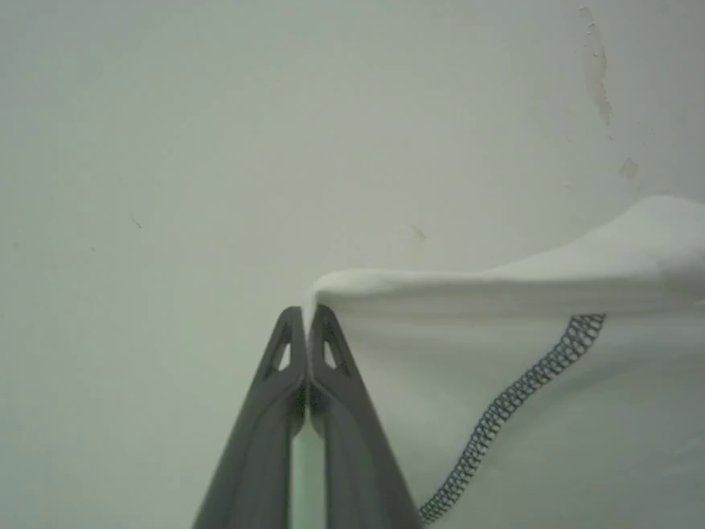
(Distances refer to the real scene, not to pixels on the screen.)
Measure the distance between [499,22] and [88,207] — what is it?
0.371 metres

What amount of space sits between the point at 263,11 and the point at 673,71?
39.1 cm

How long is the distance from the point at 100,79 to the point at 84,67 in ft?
0.048

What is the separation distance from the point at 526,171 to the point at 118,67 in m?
0.348

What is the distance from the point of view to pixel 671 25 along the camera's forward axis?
1.276 feet

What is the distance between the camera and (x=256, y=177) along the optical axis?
33.2cm

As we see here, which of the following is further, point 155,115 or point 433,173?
point 433,173

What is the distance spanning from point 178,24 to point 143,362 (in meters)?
0.268

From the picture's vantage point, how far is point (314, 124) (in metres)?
0.339

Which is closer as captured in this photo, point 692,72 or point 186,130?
point 186,130

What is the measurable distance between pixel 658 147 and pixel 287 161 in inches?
13.77

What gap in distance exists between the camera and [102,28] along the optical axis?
0.270 metres

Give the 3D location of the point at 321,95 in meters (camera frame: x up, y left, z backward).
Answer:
(0.147, 0.027, -0.340)

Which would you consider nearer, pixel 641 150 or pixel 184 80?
pixel 184 80

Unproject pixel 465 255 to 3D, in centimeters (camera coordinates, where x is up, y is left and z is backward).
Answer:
(0.8, -9.8, -36.0)

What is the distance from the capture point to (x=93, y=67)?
0.883 ft

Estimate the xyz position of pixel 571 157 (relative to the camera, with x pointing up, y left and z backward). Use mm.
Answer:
(98, -198, -375)

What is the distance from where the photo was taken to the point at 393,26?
1.142ft

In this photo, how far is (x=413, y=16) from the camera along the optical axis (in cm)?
35.0

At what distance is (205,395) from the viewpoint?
0.218 meters

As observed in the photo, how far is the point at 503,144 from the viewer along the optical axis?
36.4 centimetres
